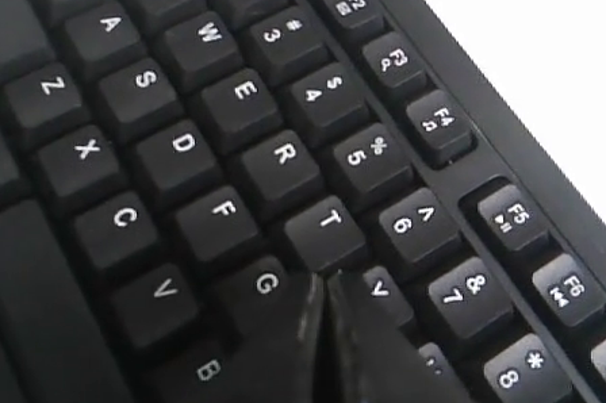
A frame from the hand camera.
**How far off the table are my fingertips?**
3.7 centimeters

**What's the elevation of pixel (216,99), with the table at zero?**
2.1 centimeters

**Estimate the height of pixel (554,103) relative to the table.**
0.0 centimeters

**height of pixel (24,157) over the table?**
1.7 centimeters

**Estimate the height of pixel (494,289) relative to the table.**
2.2 centimeters

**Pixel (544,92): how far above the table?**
0.0 centimeters

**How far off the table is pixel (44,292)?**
1.7 centimeters

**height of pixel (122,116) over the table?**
2.0 centimeters

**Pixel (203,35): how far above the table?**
2.1 centimeters

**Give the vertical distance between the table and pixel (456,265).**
2.1 centimeters

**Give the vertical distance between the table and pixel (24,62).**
1.8 centimeters

